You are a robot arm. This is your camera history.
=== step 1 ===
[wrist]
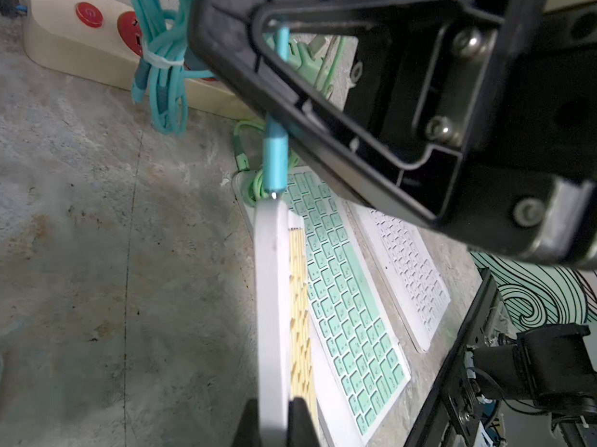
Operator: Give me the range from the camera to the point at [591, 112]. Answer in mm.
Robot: 79 mm
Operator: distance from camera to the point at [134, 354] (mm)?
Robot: 178 mm
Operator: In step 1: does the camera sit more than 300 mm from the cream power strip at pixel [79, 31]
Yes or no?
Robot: no
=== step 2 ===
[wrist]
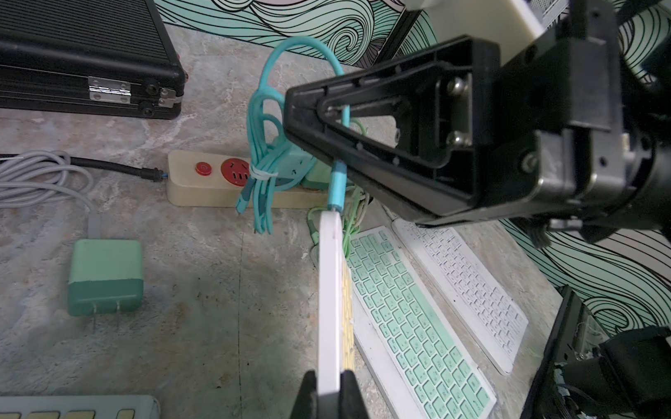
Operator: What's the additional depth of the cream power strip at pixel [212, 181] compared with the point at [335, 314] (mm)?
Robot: 193 mm
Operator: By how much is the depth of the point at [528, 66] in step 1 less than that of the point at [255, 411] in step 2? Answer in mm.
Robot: 115 mm
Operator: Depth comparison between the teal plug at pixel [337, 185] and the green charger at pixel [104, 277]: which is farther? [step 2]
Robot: the green charger
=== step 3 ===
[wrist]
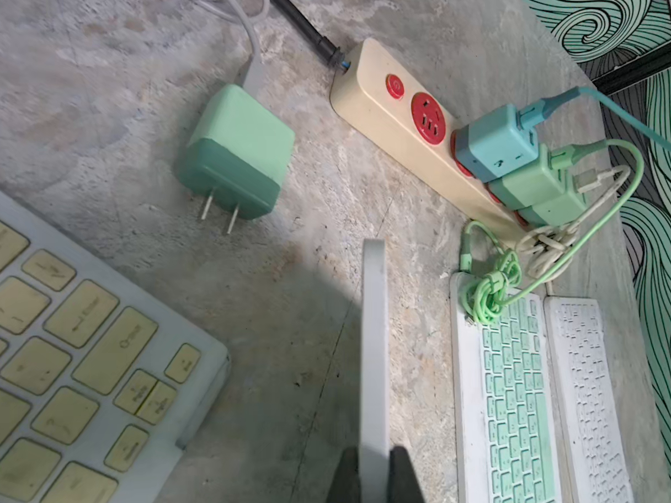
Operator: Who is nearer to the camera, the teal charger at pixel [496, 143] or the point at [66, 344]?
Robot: the point at [66, 344]
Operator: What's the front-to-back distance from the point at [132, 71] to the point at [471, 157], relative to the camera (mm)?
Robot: 80 mm
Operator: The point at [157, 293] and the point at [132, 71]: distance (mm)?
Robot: 98 mm
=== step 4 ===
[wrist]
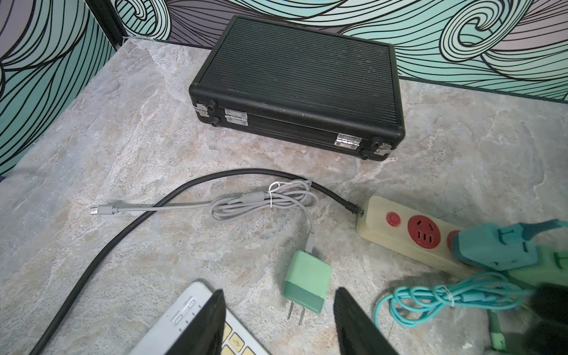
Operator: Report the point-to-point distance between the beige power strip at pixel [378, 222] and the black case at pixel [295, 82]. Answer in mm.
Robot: 210 mm
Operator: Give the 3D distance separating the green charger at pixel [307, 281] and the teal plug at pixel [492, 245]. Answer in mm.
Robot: 173 mm
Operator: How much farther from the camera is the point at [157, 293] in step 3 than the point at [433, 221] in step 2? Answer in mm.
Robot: 47 mm
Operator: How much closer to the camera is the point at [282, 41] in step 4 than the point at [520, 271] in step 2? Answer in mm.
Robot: 222 mm
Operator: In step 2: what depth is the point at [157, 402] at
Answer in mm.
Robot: 181 mm
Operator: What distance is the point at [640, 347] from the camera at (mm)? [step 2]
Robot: 332 mm
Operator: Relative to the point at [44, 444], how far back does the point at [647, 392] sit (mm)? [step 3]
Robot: 396 mm
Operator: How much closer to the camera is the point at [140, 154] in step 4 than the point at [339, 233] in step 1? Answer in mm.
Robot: 68 mm
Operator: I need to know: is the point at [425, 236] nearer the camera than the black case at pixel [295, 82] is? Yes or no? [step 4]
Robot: yes
